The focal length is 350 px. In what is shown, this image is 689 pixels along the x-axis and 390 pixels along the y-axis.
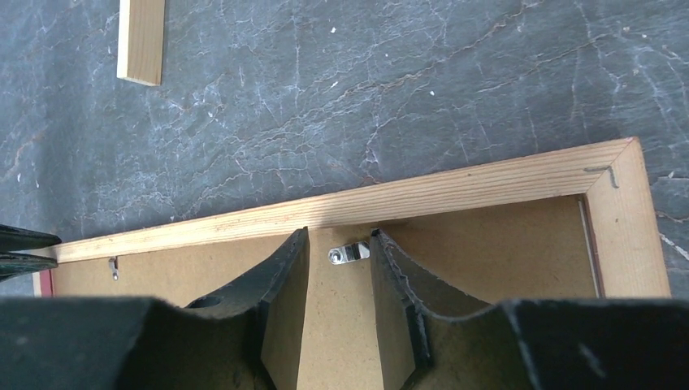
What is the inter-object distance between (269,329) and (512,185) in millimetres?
92

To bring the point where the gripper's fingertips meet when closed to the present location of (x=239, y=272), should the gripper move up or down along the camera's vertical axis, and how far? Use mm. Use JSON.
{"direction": "down", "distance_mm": 28}

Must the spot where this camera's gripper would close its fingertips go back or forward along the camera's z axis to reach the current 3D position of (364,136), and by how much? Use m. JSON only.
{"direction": "forward", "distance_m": 0.019}

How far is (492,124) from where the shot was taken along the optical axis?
0.139 metres

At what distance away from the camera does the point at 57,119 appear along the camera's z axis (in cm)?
33.1

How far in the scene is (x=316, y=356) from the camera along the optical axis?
0.184 meters

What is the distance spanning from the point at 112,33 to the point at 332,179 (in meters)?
0.240

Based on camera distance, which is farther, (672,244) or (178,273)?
(178,273)

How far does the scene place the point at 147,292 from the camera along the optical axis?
0.814ft

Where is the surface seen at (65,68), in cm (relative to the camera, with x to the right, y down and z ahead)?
(-25.6, -11.8, 32.2)

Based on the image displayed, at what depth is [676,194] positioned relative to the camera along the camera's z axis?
11.2 centimetres

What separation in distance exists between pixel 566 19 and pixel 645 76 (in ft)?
0.108

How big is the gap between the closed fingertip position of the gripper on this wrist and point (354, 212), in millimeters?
12

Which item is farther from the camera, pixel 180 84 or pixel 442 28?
pixel 180 84

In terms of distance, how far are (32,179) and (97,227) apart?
0.453 feet

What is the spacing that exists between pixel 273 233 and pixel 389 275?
3.76 inches

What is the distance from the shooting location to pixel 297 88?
0.615 feet

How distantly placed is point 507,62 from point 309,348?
0.164m

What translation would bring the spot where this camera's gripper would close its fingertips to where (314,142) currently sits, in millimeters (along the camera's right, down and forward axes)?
(-13, -45, 33)

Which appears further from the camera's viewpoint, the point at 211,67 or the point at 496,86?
the point at 211,67

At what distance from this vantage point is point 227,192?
21.6cm

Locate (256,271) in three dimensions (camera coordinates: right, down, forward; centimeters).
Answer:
(-2.4, 2.1, 9.7)

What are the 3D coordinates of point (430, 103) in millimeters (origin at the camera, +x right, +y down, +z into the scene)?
(38, -40, 152)

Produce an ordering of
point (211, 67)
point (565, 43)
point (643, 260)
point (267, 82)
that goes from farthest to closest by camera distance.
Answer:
point (211, 67)
point (267, 82)
point (565, 43)
point (643, 260)

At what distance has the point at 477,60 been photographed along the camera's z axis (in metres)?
0.142

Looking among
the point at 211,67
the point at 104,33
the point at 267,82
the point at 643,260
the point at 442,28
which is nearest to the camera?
the point at 643,260

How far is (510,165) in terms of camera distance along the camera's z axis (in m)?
0.118
